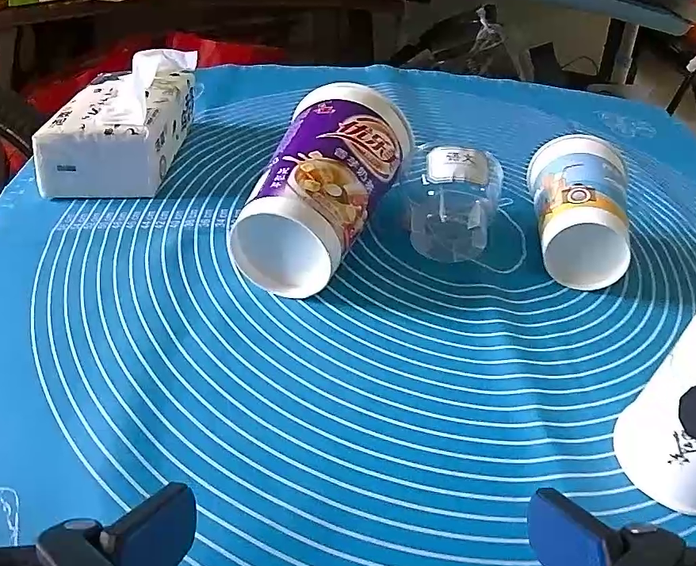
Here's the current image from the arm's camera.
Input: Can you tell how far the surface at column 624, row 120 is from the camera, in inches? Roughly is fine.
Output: 23 in from the camera.
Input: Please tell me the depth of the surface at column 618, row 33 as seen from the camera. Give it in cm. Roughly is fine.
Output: I'd estimate 134 cm.
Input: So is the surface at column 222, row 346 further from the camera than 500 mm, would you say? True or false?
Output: false
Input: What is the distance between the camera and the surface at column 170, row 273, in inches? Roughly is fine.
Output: 12 in.
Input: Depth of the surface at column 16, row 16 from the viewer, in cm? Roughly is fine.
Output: Its depth is about 97 cm.
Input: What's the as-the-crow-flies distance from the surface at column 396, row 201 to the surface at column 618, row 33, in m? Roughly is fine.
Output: Best guess: 1.32 m.
